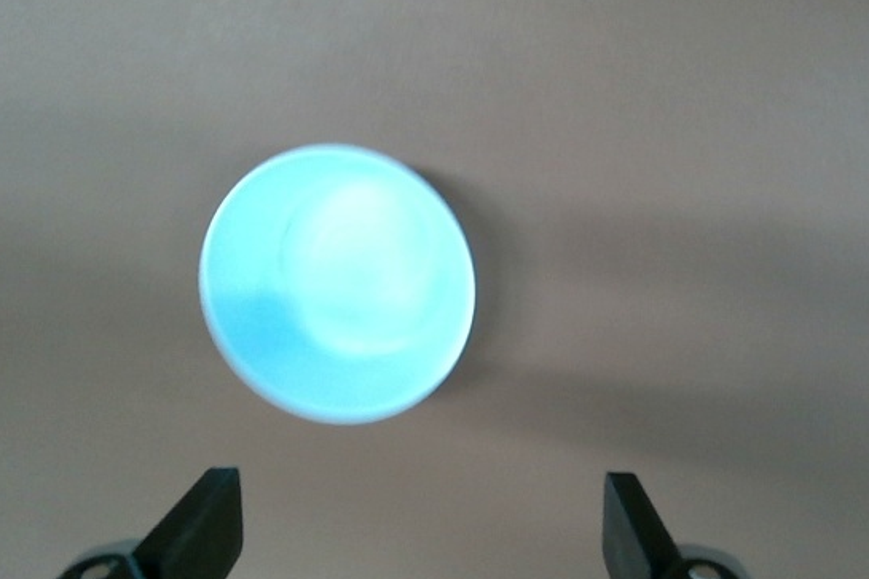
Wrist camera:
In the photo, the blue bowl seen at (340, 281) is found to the left of the gripper.
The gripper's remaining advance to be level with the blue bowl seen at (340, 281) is 0.14 m.
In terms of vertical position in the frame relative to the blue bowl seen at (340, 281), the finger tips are further down.
